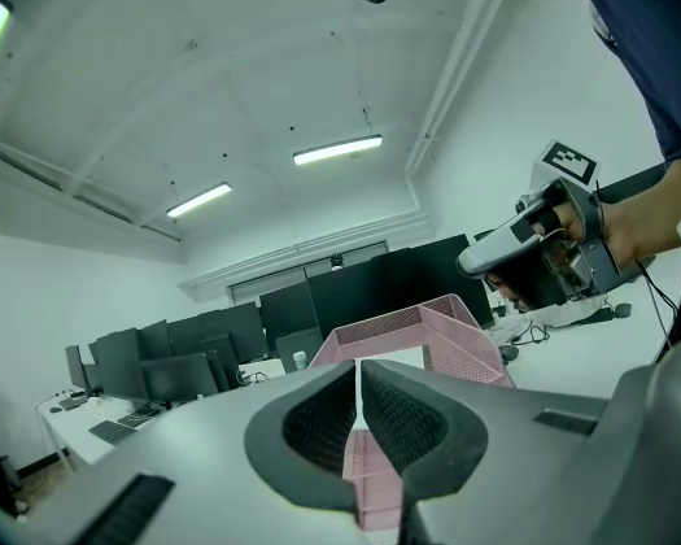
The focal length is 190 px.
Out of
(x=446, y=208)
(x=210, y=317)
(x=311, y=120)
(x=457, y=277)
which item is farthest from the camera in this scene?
(x=446, y=208)

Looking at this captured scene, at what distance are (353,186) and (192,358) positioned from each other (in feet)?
11.51

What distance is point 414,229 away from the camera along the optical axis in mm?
3640

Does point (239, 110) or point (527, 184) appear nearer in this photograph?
point (527, 184)

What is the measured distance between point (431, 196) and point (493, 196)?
1.57 metres

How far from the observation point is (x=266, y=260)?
339.5cm

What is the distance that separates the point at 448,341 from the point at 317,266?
11.524ft

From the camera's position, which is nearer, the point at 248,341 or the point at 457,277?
the point at 457,277

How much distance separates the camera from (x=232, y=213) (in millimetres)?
3588

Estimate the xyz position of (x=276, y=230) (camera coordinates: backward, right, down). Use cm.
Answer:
(-354.9, -119.5, -78.4)

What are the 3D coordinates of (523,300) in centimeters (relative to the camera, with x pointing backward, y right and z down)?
(-16.8, 20.5, 3.3)

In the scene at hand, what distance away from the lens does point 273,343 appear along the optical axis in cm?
104.7

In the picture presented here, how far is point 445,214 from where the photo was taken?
301.4 cm

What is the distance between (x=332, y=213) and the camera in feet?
11.48

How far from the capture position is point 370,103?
2.09m

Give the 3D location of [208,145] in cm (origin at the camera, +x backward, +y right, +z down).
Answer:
(-208.4, -180.1, -167.1)

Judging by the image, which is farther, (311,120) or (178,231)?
(178,231)

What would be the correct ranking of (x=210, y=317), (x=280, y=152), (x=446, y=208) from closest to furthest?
1. (x=210, y=317)
2. (x=280, y=152)
3. (x=446, y=208)

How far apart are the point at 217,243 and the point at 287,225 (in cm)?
151.6

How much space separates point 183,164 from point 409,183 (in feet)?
11.97

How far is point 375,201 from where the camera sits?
3470mm

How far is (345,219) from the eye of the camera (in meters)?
3.49

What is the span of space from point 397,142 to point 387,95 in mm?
938
